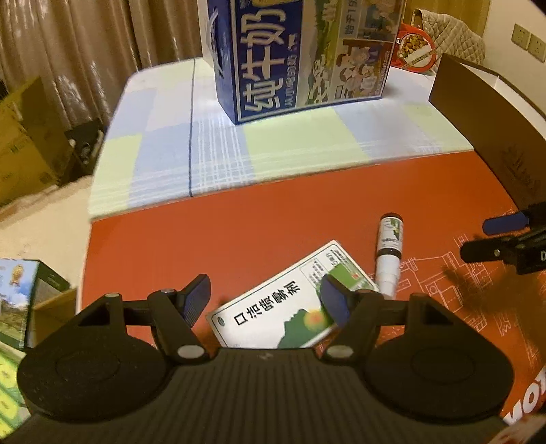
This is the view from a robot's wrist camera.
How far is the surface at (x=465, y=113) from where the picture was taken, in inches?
12.8 in.

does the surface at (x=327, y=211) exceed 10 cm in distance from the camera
yes

